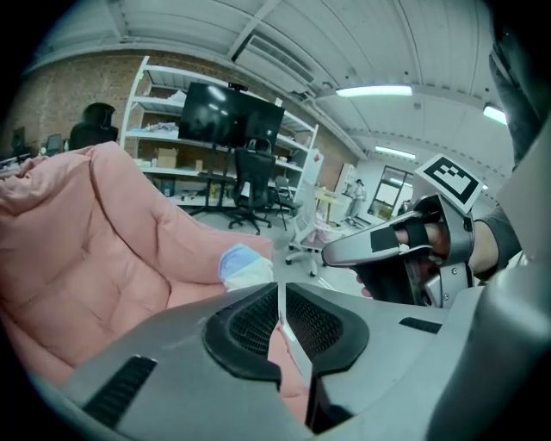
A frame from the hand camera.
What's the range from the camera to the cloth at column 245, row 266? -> The camera is 12.8 in from the cloth at column 245, row 266.
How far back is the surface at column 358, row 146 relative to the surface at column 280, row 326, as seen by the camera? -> Just about 149.2 in.
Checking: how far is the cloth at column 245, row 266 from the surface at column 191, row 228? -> Close to 8.9 in.
